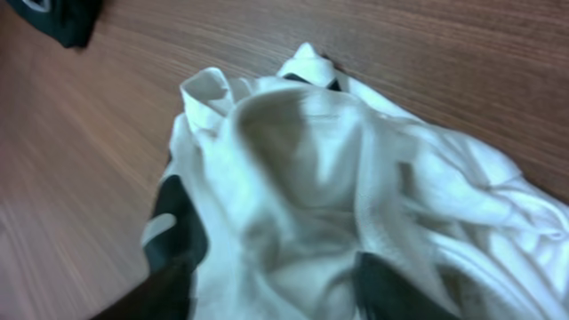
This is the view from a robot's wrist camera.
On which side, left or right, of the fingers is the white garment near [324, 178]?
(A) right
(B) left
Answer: A
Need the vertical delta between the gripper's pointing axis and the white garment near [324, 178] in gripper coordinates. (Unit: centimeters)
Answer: up: 1.0 centimeters
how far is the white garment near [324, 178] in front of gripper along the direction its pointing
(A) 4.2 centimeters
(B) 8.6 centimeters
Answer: A
